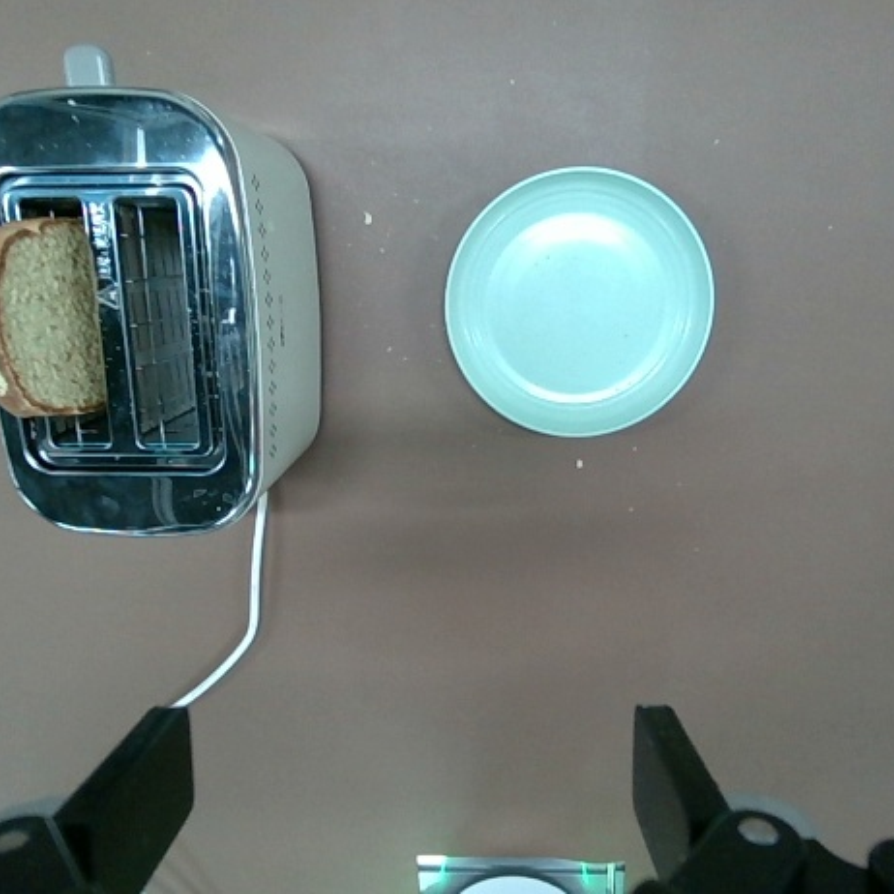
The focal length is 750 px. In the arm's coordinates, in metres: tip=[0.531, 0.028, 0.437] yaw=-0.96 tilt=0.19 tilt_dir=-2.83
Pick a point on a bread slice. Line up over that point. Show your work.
Bread slice: at (28, 273)
Going straight down, the gripper lands at: (480, 370)
Offset right in the image ≈ -0.225 m
Offset up in the image ≈ 0.088 m
Image right, in the arm's axes = (cos(yaw), sin(yaw)) = (cos(-0.96), sin(-0.96)) = (0.574, -0.819)
Image up, in the arm's axes = (-sin(yaw), cos(yaw)) = (0.819, 0.574)
Move = offset right · image right + offset up · image up = -0.225 · (0.574, -0.819) + 0.088 · (0.819, 0.574) = (-0.057, 0.235) m
Target = tip + move = (0.531, 0.028) + (-0.057, 0.235) = (0.474, 0.263) m
Length of the move = √((-0.057)² + 0.235²) = 0.242 m
Lined up already (within 0.02 m)? 0.242 ≥ 0.02, so no
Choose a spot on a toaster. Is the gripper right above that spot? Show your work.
Toaster: at (192, 206)
Going straight down, the gripper lands at: (480, 370)
Offset right in the image ≈ -0.146 m
Offset up in the image ≈ 0.121 m
Image right, in the arm's axes = (cos(yaw), sin(yaw)) = (cos(-0.96), sin(-0.96)) = (0.574, -0.819)
Image up, in the arm's axes = (-sin(yaw), cos(yaw)) = (0.819, 0.574)
Move = offset right · image right + offset up · image up = -0.146 · (0.574, -0.819) + 0.121 · (0.819, 0.574) = (0.015, 0.189) m
Target = tip + move = (0.531, 0.028) + (0.015, 0.189) = (0.546, 0.217) m
Length of the move = √(0.015² + 0.189²) = 0.190 m
Lined up (within 0.02 m)? 0.190 ≥ 0.02, so no
